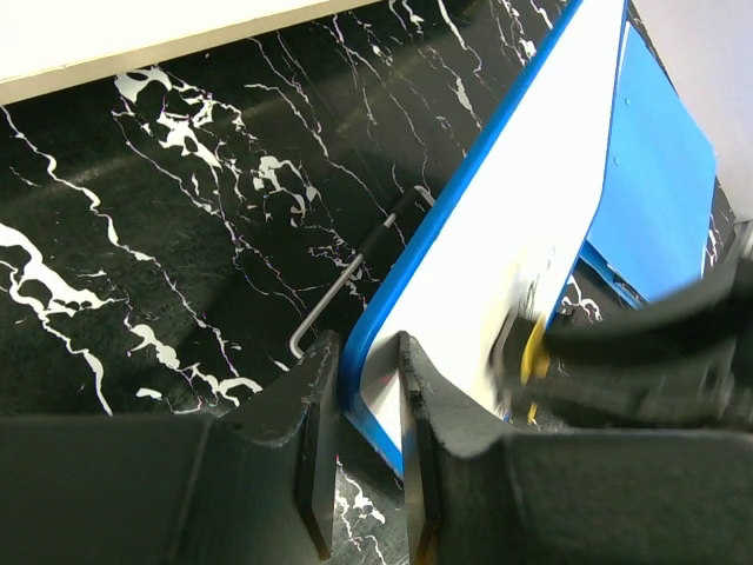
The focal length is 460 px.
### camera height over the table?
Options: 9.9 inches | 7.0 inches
9.9 inches

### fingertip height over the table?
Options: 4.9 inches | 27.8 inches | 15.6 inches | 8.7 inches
4.9 inches

